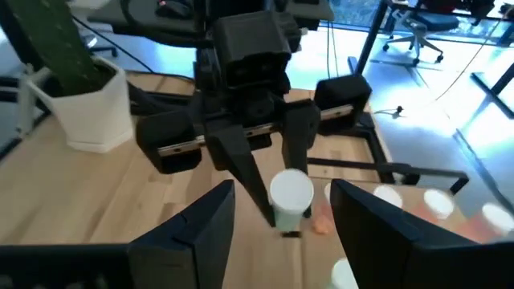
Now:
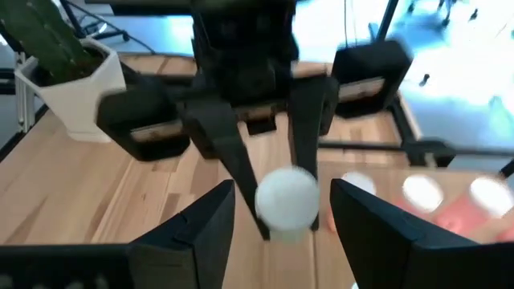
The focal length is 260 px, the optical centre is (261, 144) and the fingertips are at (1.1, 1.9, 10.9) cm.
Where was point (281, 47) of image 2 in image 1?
[278, 84]
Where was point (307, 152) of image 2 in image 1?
[299, 162]
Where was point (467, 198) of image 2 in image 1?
[423, 206]
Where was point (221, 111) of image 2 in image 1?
[236, 131]
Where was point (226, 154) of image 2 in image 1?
[240, 164]
